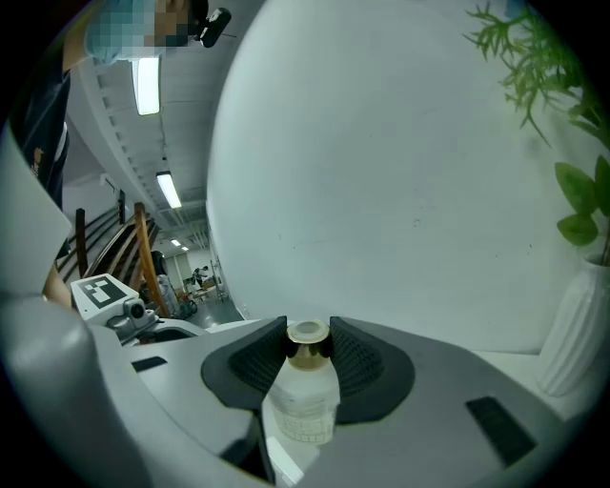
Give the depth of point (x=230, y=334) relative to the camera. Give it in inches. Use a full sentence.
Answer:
From the lens, point (x=230, y=334) is about 2.7 in away.
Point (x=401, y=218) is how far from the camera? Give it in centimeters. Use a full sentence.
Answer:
Point (x=401, y=218) sits 15.7 cm from the camera.
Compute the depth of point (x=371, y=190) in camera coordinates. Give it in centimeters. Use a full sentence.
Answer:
Point (x=371, y=190) has a depth from the camera of 17.9 cm.
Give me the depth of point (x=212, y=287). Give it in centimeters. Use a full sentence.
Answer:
Measured from the camera, point (x=212, y=287) is 414.6 cm away.
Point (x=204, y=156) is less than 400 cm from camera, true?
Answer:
yes
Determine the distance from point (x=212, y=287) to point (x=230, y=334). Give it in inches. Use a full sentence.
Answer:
The distance from point (x=212, y=287) to point (x=230, y=334) is 209.1 in.
